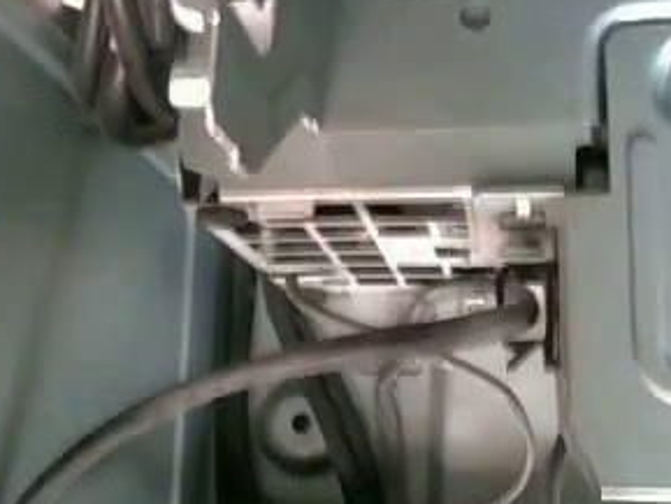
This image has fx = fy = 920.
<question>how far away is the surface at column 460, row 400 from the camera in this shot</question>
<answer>The surface at column 460, row 400 sits about 8.8 inches away.</answer>
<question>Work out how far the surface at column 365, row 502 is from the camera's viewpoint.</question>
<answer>8.7 inches from the camera.</answer>
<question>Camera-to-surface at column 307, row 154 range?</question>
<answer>Close to 5.3 inches.</answer>
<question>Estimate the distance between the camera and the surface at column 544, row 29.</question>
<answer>About 5.2 inches.</answer>
